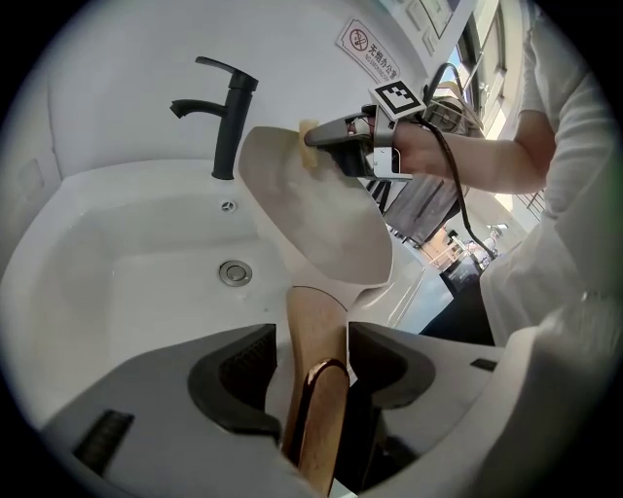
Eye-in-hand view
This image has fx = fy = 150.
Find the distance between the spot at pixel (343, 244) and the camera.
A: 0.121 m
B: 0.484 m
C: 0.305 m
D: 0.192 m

C

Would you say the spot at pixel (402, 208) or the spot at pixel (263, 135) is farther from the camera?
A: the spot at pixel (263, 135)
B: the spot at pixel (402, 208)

B

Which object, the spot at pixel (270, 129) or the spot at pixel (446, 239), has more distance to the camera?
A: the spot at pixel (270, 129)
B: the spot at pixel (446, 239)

B

